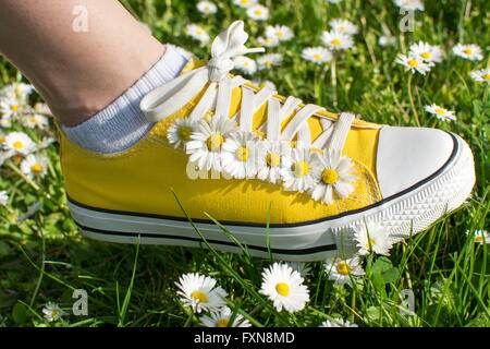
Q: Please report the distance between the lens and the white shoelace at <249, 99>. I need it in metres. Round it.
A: I'd estimate 0.56 metres.
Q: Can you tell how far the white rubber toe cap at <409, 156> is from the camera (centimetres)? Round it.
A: Depth: 54 centimetres.
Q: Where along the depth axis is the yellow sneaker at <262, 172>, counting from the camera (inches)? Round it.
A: That's 21 inches.
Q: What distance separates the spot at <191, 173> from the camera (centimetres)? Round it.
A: It's 55 centimetres away.
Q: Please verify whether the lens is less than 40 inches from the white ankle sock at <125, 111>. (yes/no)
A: Yes.
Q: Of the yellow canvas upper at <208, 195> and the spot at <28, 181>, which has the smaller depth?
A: Should be the yellow canvas upper at <208, 195>.
